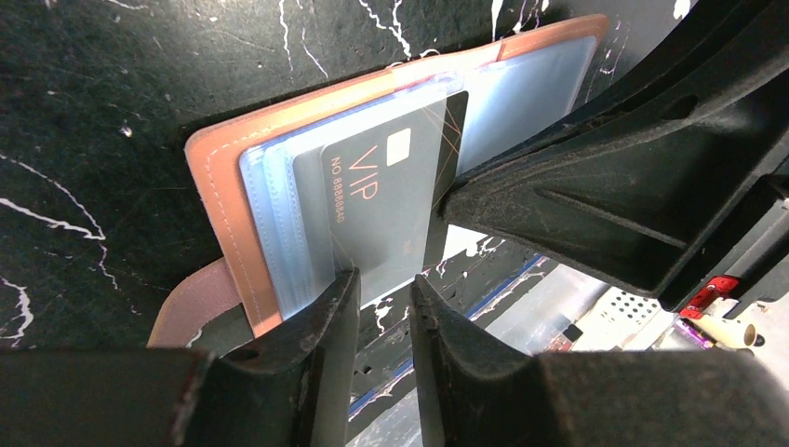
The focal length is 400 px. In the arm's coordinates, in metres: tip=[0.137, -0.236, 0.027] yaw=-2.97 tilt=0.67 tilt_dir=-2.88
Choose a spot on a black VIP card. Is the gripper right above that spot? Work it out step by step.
Black VIP card: at (387, 168)
Going straight down, the gripper lands at: (370, 264)
Offset right in the image ≈ 0.009 m
Offset up in the image ≈ 0.041 m
Image right, in the arm's axes = (cos(yaw), sin(yaw)) = (cos(-2.97), sin(-2.97)) = (-0.985, -0.171)
Image up, in the arm's axes = (-sin(yaw), cos(yaw)) = (0.171, -0.985)
Move = offset right × image right + offset up × image up = 0.009 × (-0.985, -0.171) + 0.041 × (0.171, -0.985) = (-0.002, -0.042) m
Target = tip + move = (0.137, -0.236) + (-0.002, -0.042) = (0.135, -0.278) m
Distance to move = √((-0.002)² + (-0.042)²) = 0.042 m
Lined up (within 0.02 m)? 0.042 ≥ 0.02, so no
